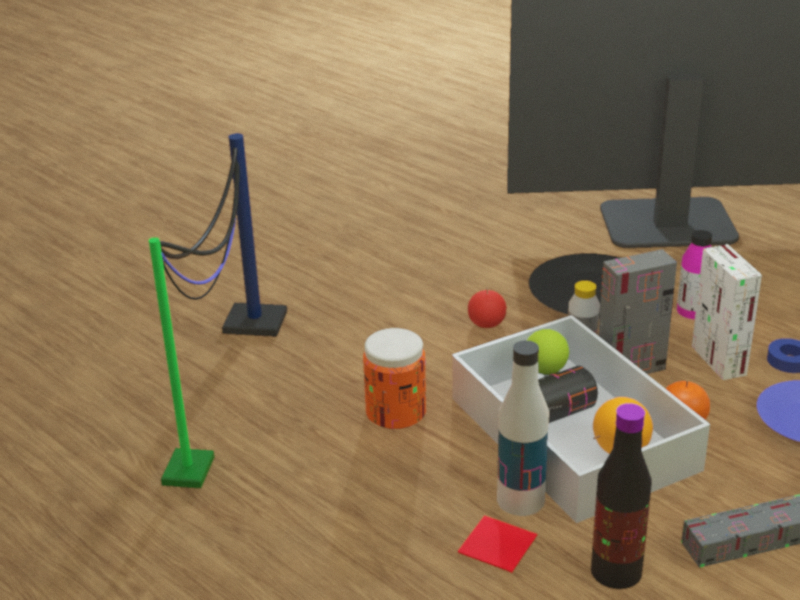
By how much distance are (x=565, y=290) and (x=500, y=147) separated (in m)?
0.57

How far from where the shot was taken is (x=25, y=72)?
9.454 ft

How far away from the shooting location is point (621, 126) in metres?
2.04

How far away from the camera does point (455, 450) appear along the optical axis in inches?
63.75

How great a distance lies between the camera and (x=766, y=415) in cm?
164.1

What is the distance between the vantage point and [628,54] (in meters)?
1.98

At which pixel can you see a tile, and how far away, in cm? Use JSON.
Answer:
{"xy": [497, 543], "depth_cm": 146.0}

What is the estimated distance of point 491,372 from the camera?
1.73 meters

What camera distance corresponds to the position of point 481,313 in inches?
72.46

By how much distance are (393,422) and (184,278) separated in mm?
347

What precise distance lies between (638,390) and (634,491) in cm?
34.3

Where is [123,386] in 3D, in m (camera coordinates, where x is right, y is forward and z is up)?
(-0.402, 1.766, -0.126)

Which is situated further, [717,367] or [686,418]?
[717,367]

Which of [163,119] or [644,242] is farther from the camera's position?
[163,119]

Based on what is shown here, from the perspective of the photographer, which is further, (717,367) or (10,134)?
(10,134)

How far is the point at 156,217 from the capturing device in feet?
7.29

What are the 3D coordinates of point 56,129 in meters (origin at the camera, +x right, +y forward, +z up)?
(-0.731, 2.583, 0.363)

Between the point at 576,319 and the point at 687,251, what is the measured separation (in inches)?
9.05
